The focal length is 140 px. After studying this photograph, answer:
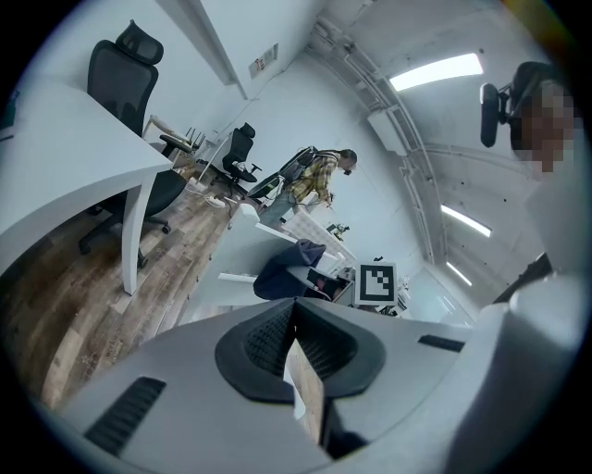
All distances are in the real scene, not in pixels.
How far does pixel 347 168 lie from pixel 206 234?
161.0 centimetres

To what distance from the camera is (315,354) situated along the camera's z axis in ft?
0.244

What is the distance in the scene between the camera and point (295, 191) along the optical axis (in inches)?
52.69

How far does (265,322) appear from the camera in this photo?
72mm

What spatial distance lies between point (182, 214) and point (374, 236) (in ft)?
13.591

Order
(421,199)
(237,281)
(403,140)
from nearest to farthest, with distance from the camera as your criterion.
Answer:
(237,281), (403,140), (421,199)

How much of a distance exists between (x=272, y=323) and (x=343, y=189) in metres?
3.188

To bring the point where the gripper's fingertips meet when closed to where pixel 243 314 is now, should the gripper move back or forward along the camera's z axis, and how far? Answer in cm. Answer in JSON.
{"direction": "back", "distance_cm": 3.4}

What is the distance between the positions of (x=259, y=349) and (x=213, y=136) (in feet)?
9.428

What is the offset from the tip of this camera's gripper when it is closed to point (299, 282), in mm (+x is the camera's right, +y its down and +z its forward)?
(1, 34, 132)

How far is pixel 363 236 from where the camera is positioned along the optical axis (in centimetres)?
354.6

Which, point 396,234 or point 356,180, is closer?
point 356,180

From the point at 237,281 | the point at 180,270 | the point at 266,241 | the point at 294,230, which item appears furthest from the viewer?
the point at 294,230

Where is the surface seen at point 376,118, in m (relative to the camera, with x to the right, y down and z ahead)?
(1.507, -2.116, 1.914)

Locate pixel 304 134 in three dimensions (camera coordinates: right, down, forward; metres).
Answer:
(0.203, -1.861, 2.295)

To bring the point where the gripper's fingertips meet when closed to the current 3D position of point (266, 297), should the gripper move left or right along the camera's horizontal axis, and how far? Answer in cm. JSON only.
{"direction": "left", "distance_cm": 6.2}

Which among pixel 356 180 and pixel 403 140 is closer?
pixel 403 140

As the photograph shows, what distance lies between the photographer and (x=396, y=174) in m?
2.864

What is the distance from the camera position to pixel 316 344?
7.5 cm

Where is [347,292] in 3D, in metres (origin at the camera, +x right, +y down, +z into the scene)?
(0.074, 0.081, 0.180)

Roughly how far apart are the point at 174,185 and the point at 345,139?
2951 millimetres

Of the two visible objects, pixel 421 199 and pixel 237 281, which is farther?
pixel 421 199

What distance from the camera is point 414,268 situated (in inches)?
191.11

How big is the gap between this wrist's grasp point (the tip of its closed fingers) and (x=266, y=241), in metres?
0.131

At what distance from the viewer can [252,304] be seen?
0.338 meters

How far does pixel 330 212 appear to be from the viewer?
1455 millimetres

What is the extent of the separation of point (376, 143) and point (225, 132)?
10.102 ft
